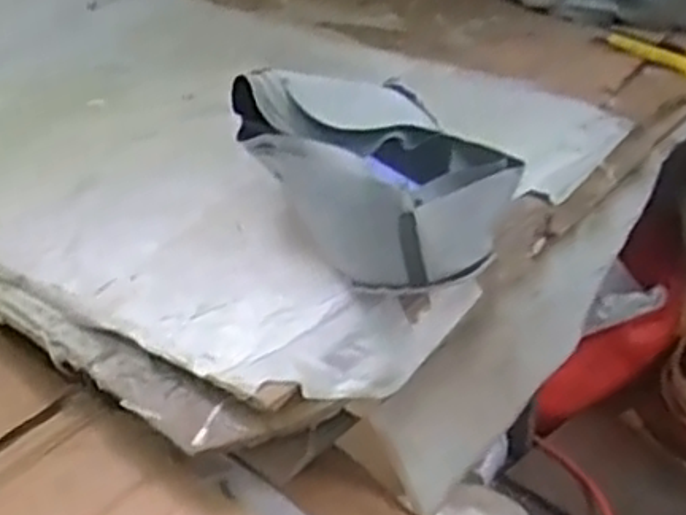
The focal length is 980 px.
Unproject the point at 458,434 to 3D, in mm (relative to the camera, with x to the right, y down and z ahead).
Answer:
(105, 162, 898)

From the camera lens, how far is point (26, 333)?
909 mm

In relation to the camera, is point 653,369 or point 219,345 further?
point 653,369

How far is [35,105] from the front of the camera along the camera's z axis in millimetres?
1182

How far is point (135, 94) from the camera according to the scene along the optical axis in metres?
1.190

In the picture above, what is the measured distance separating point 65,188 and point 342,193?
0.355 meters

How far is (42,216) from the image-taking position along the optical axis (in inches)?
41.01

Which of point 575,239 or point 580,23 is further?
point 580,23

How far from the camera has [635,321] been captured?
1.553 metres

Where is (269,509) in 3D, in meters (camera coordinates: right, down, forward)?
(-0.062, 0.210, 0.809)

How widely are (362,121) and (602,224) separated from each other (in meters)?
0.271

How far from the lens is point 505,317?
3.108 ft

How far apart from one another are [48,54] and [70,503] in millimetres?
669

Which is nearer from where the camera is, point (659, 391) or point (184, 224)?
point (184, 224)

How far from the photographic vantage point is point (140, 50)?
126.6 cm

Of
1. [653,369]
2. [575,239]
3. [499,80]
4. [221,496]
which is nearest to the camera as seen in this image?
[221,496]

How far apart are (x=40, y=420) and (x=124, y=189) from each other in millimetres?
296

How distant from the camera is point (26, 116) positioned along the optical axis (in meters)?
1.167

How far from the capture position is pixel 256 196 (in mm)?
1033

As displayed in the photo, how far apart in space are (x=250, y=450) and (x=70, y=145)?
0.489 meters

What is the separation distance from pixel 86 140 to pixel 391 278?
463mm

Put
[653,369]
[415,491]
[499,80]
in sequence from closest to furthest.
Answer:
[415,491] → [499,80] → [653,369]

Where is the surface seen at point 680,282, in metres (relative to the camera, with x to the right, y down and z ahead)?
(0.543, 0.040, 1.608)
